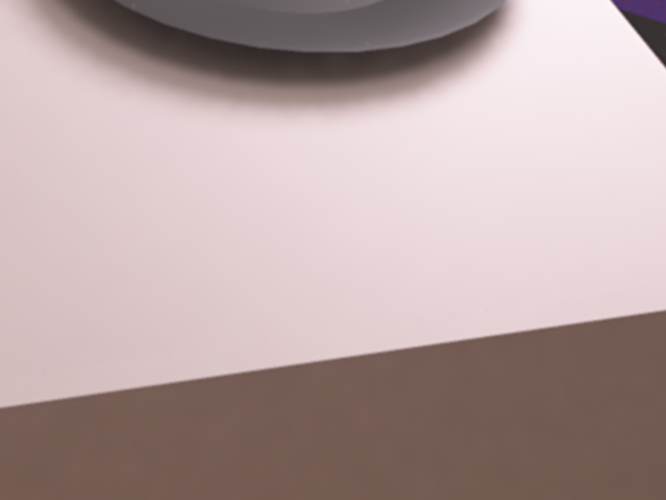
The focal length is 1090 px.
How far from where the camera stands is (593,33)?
389mm

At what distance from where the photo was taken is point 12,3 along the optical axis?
36.1cm

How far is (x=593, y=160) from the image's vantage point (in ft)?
1.10

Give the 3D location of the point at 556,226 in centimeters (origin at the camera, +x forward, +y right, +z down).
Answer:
(31.3, 6.4, -0.7)

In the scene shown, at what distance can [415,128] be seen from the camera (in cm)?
33.8

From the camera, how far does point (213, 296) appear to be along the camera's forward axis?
0.28 meters

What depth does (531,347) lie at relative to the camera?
28.8cm

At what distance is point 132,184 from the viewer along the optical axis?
0.999 ft

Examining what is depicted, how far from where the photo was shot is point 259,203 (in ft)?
1.00

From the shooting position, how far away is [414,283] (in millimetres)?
290

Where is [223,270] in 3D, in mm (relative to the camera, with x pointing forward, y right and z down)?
(285, -29, 5)
